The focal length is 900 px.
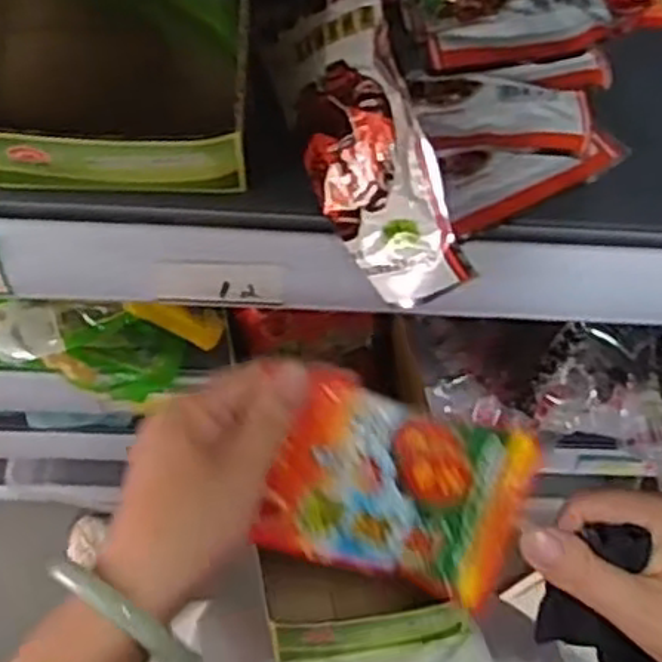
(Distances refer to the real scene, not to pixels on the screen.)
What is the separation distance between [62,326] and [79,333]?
0.043ft

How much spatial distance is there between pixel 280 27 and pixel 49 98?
0.111 m

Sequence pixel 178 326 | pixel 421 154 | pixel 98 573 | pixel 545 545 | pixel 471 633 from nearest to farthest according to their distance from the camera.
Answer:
pixel 421 154, pixel 98 573, pixel 545 545, pixel 471 633, pixel 178 326

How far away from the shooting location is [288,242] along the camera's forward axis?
38.7 centimetres

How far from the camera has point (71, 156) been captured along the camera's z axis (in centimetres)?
35.0

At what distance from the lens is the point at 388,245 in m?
0.357

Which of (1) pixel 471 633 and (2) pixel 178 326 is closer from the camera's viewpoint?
(1) pixel 471 633

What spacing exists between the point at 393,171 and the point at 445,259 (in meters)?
0.039

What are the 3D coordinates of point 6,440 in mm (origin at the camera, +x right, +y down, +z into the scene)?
(-361, 122, 992)

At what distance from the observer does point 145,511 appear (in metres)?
0.377

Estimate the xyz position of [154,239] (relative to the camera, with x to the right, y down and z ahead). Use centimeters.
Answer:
(-7.7, -4.0, 39.0)

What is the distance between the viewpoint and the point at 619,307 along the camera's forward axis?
413 millimetres

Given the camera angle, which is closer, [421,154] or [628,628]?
[421,154]

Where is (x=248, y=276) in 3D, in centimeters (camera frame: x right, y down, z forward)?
(-3.7, -2.4, 39.7)

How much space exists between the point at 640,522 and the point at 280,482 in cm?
16.2

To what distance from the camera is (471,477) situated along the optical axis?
437 mm

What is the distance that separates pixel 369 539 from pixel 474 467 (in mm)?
62

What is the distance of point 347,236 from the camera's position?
1.206 ft

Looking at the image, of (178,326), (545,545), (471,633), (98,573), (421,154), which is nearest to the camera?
(421,154)

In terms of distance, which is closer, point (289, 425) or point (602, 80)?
point (602, 80)

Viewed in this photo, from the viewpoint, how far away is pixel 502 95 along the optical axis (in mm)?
374

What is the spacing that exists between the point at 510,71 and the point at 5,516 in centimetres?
117.4

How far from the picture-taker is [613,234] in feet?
1.269
